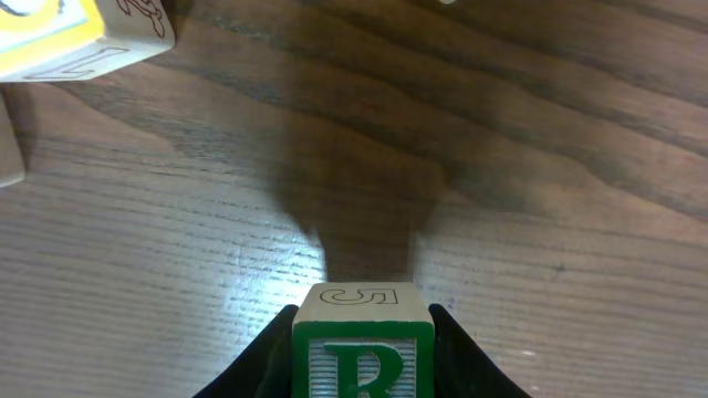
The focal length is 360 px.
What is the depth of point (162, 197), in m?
0.109
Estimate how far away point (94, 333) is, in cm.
12.4
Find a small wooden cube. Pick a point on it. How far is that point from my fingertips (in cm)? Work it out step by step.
Where the fingertips would meet: pixel (353, 326), depth ~ 9.5 cm
Small wooden cube: pixel (362, 325), depth ~ 7.1 cm
Forward = object depth - fingertip depth = 7.1 - 9.5 = -2.4 cm
Right of the fingertips ~ 0.2 cm
Down from the fingertips ~ -0.9 cm
Straight-line distance = sqrt(forward**2 + right**2 + down**2) = sqrt((-2.4)**2 + 0.2**2 + (-0.9)**2) = 2.6 cm
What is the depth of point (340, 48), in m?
0.097
